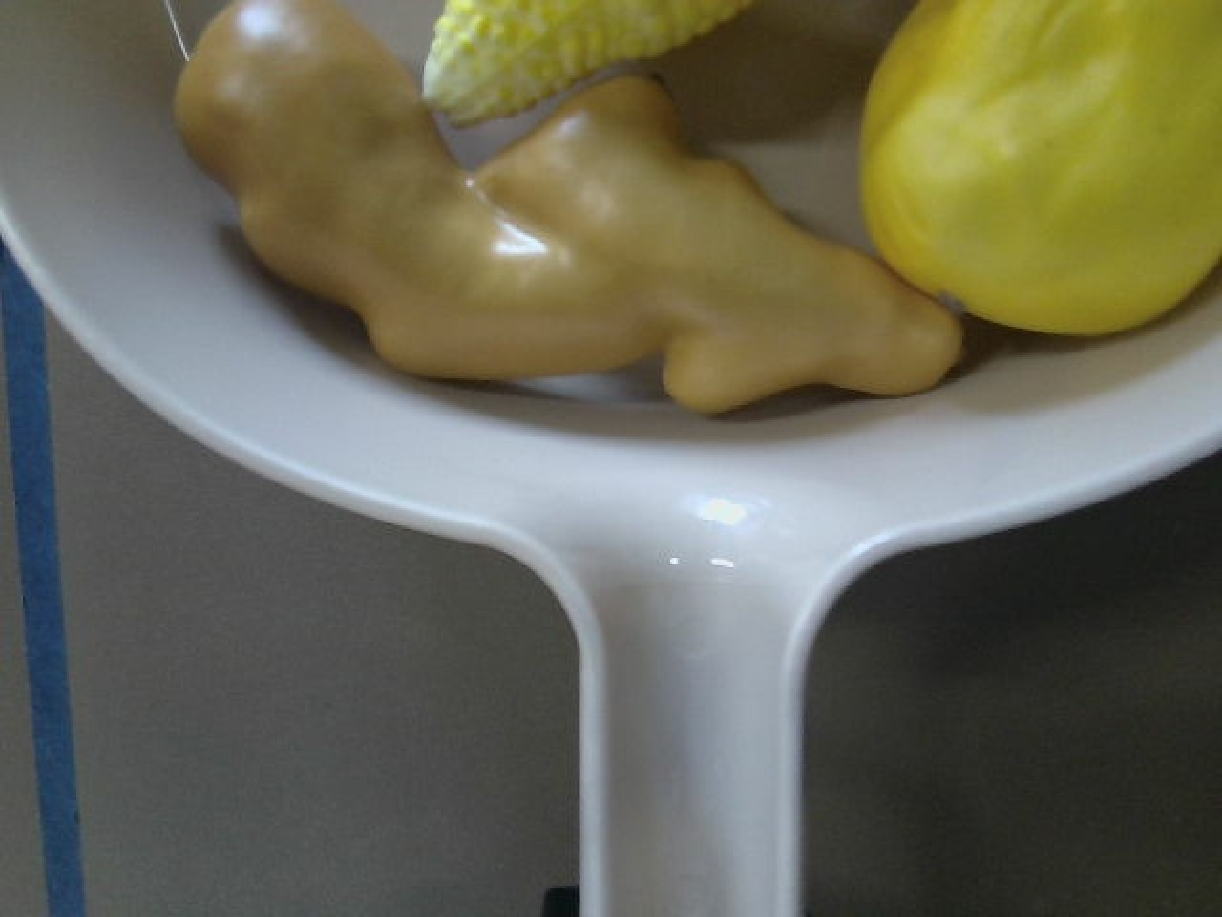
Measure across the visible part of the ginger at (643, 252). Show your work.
Physical size ≈ 12.7 cm
Edge pixels: (183, 140), (960, 330)
Apparent size = √((960 − 183)² + (330 − 140)²) = 800 px
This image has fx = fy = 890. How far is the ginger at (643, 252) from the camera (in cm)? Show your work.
Distance = focal length × physical size / apparent size = 890 × 12.7 / 800 = 14.1 cm
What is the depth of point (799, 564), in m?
0.119
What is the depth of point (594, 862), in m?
0.117
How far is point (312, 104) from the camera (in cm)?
13.4
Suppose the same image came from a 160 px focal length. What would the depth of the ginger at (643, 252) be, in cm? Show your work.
Distance = focal length × physical size / apparent size = 160 × 12.7 / 800 = 2.5 cm
